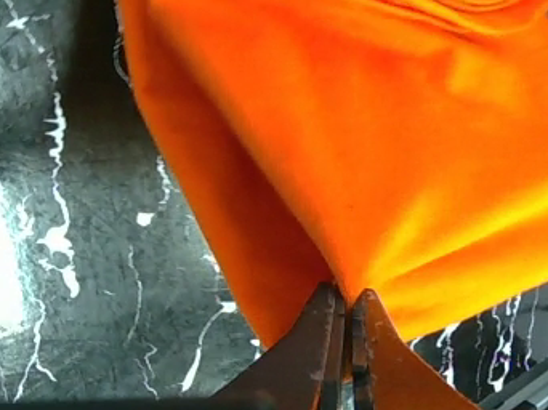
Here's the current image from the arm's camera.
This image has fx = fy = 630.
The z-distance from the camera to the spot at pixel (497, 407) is 43.2 cm.
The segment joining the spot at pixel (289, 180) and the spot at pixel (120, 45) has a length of 9.7 cm.
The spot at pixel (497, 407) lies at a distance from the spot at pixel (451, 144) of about 31.9 cm.
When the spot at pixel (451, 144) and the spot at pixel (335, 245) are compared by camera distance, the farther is the spot at pixel (451, 144).
